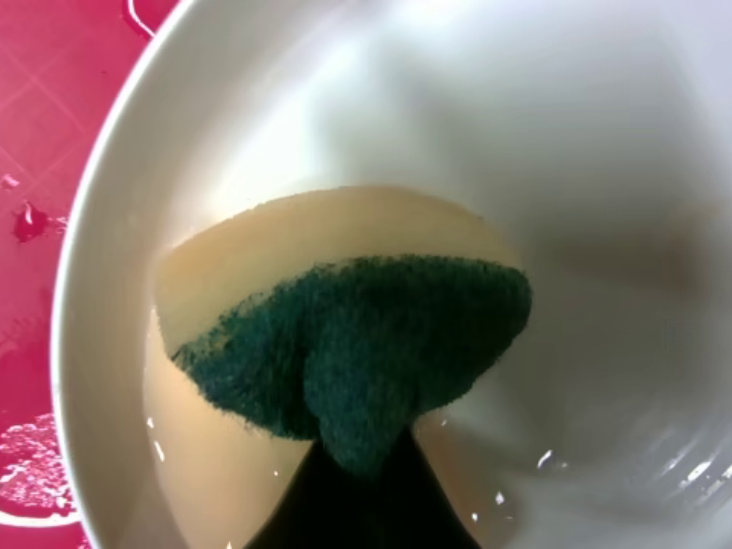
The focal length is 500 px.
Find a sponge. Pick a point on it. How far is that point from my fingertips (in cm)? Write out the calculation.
Where the fingertips would meet: at (364, 450), depth ≈ 9.5 cm
Sponge: at (342, 299), depth ≈ 7.2 cm
Ahead = object depth − fingertip depth = 7.2 − 9.5 = -2.3 cm
Right of the fingertips ≈ -0.3 cm
Down from the fingertips ≈ -3.0 cm
Total distance = √(ahead² + right² + down²) = √((-2.3)² + (-0.3)² + (-3.0)²) = 3.8 cm
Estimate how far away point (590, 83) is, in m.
0.089
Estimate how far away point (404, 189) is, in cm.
8.9
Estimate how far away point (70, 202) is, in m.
0.090
